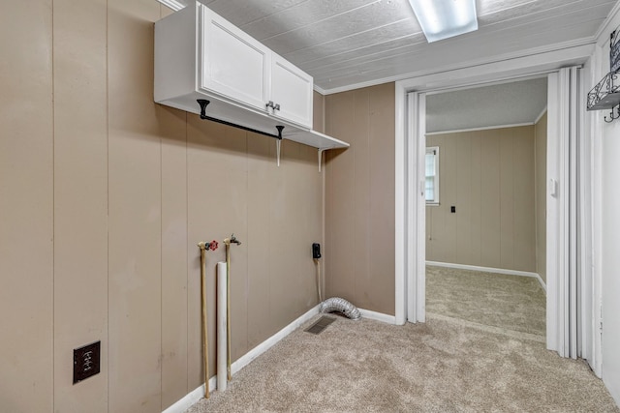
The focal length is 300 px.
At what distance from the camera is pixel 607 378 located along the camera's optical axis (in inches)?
73.2

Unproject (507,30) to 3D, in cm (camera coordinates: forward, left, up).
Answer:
(195, -126, 113)

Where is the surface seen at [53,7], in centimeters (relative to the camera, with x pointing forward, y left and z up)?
(120, 101, 79)

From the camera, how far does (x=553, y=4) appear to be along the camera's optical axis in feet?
5.50

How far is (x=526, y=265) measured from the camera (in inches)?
179

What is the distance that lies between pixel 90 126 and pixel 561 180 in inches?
117

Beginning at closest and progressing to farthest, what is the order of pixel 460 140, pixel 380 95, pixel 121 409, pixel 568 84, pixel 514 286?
pixel 121 409 < pixel 568 84 < pixel 380 95 < pixel 514 286 < pixel 460 140

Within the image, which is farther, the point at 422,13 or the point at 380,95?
the point at 380,95

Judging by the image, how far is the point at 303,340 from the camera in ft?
8.16

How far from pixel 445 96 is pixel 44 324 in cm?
380

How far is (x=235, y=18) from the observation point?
71.1 inches

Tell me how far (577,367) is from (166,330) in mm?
2709

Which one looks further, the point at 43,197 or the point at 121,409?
the point at 121,409

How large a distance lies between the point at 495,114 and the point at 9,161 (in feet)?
15.8

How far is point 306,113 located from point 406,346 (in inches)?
76.9

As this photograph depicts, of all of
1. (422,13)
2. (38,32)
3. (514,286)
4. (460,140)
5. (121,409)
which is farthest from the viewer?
(460,140)

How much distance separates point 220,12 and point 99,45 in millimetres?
709

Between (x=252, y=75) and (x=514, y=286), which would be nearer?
(x=252, y=75)

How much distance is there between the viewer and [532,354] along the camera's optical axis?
228cm

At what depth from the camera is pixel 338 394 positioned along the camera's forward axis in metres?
1.83

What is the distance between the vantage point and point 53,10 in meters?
1.20

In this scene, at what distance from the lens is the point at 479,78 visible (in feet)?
8.14

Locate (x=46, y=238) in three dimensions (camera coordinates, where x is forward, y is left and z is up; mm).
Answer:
(1190, 1030, -125)
